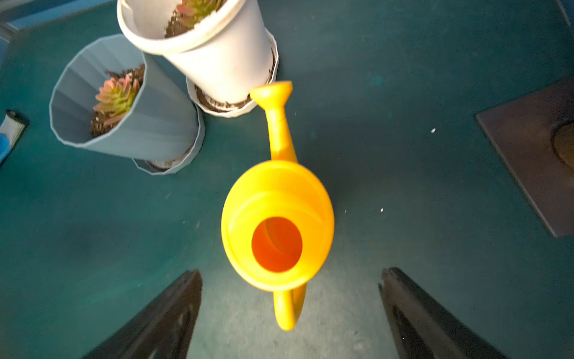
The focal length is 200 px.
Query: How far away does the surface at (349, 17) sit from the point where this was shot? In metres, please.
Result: about 0.346 m
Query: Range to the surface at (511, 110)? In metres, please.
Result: about 0.259 m
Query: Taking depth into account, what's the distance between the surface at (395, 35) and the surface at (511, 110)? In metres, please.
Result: about 0.187 m
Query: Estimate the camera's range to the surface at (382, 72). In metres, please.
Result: about 0.313 m
